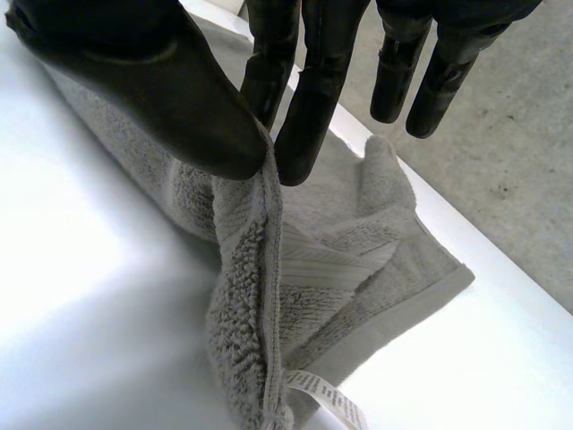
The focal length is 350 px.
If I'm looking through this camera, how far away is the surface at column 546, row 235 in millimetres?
554
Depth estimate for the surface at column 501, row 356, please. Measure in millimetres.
401
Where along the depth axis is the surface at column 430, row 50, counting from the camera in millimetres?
649
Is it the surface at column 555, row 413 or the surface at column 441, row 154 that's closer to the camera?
surface at column 555, row 413
